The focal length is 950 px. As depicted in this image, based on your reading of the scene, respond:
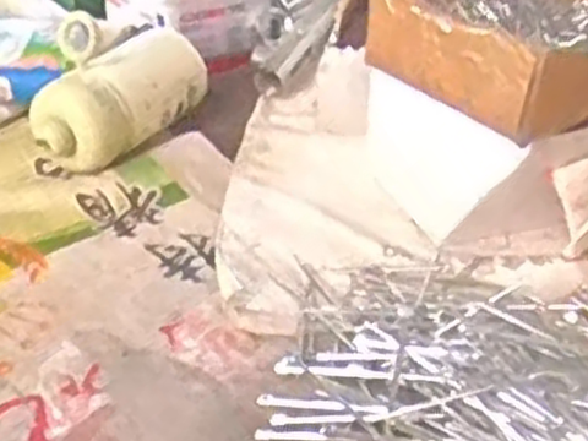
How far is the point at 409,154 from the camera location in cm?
66.6

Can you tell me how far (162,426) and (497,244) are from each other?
0.907 feet

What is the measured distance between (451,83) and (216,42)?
32.5 cm

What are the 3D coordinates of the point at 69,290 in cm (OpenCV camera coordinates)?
(-13.3, 4.2, 57.5)

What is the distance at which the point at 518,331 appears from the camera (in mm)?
482

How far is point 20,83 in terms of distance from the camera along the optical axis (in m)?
0.738

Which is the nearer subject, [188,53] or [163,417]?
[163,417]

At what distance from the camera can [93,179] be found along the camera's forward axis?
0.676 meters

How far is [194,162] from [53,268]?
14.8 cm

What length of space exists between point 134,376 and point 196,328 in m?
0.053

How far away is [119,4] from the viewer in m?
0.864

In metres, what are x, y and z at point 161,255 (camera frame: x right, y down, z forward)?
(-0.084, 0.023, 0.611)

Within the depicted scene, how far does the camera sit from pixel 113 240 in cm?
62.3

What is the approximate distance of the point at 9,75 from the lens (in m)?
0.735

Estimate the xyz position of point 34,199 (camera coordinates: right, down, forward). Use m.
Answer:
(-0.173, -0.014, 0.655)

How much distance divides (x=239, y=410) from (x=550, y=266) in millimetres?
225

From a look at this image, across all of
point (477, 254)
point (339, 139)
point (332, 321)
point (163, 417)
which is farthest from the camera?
point (339, 139)

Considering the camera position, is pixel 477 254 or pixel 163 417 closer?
pixel 163 417

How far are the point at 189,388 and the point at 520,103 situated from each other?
24.7 centimetres

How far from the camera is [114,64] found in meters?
0.685

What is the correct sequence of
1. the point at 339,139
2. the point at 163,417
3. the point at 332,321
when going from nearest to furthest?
the point at 163,417 < the point at 332,321 < the point at 339,139

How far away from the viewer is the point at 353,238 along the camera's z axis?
619 mm

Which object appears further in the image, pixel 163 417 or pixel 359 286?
pixel 359 286
